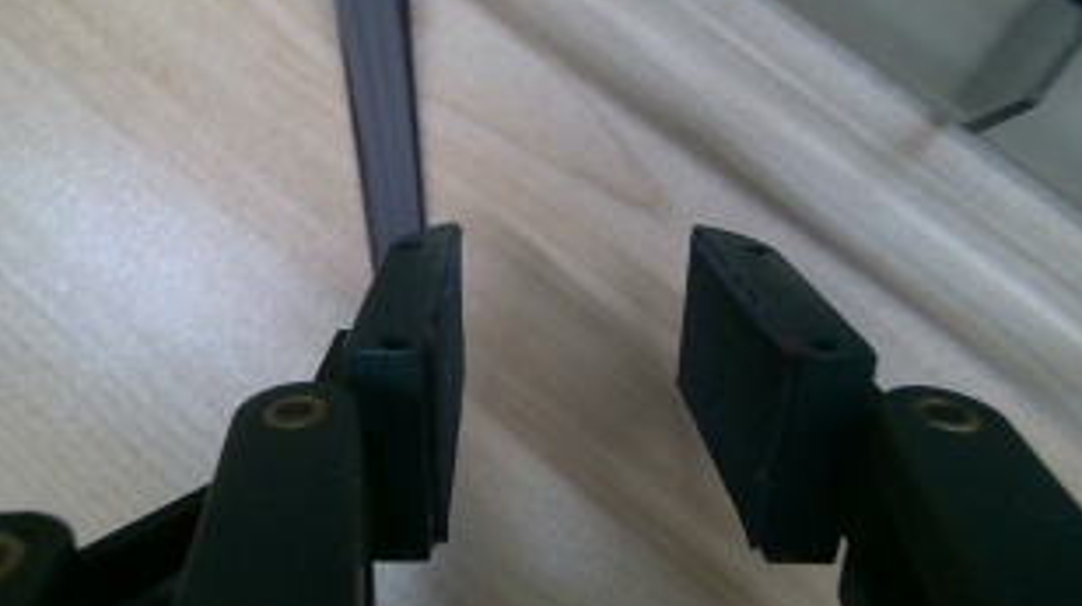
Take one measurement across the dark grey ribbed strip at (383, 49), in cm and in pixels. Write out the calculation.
Physical size ≈ 1.1 cm
Endpoints: (339, 56), (412, 46)
Apparent size = √((412 - 339)² + (56 - 46)²) = 74 px
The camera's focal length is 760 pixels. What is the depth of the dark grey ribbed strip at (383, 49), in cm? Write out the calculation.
Distance = focal length · physical size / apparent size = 760 · 1.1 / 74 = 11.3 cm
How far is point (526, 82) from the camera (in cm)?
12.0
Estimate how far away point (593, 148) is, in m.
0.12
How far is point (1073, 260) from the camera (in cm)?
11.5
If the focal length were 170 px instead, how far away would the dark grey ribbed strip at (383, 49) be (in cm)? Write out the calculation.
Distance = focal length · physical size / apparent size = 170 · 1.1 / 74 = 2.5 cm
